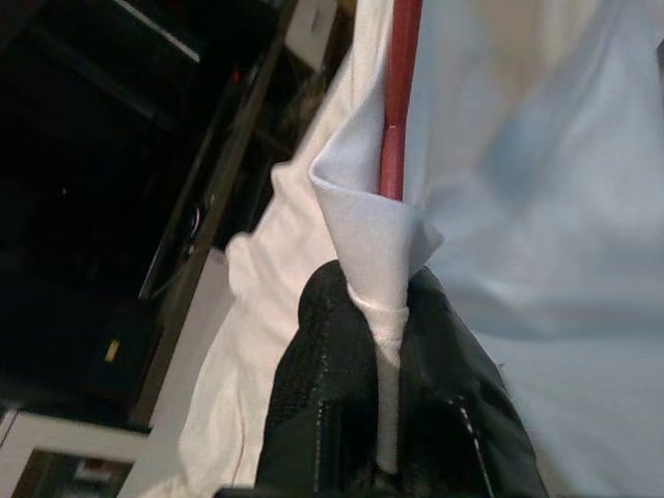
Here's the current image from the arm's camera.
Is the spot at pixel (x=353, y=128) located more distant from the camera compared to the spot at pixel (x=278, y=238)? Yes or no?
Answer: no
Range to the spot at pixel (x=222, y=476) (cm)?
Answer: 41.3 centimeters
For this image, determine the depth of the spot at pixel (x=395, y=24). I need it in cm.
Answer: 7.2 centimeters
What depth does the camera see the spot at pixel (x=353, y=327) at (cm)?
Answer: 6.5 centimeters
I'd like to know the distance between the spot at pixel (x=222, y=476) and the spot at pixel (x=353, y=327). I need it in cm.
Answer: 42.4 centimeters
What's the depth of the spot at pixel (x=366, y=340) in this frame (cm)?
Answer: 6.4 centimeters
